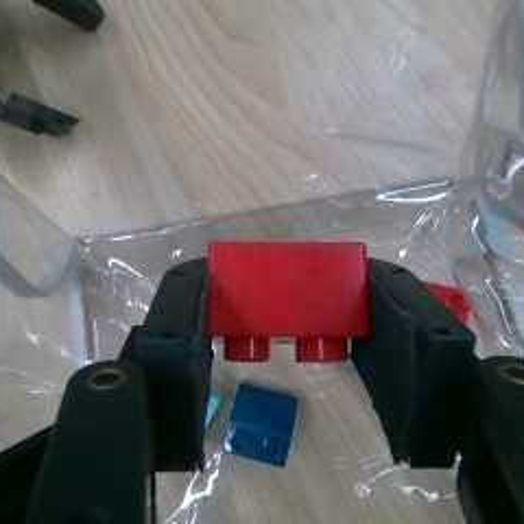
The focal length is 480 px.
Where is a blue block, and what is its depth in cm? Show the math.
Location: (263, 426)
Opposite edges: (253, 459), (269, 388)
Apparent size = √((269 − 253)² + (459 − 388)²) = 73 px
Actual size ≈ 3.7 cm
Depth = focal length × actual size / apparent size = 480 × 3.7 / 73 = 24.3 cm
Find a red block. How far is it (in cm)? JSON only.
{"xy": [284, 291], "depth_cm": 9.5}
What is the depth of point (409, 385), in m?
0.07
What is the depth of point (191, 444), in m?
0.07
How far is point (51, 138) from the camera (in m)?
0.30
